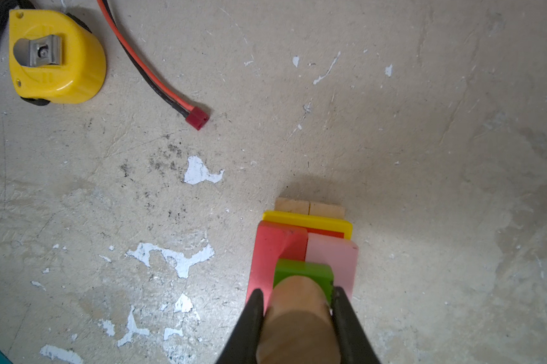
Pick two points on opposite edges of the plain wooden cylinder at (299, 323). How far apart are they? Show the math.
True size ≈ 2.3 cm
Opposite edges: (263, 323), (332, 323)
Apparent size = 332 − 263 = 69 px
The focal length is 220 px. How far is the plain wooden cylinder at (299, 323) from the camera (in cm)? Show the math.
Depth = focal length × true size ÷ apparent size = 220 × 2.3 ÷ 69 = 7.3 cm
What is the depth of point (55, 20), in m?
0.148
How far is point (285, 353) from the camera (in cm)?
6.7
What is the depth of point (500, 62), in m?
0.162
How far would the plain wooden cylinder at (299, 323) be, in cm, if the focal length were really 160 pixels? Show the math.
Depth = focal length × true size ÷ apparent size = 160 × 2.3 ÷ 69 = 5.3 cm
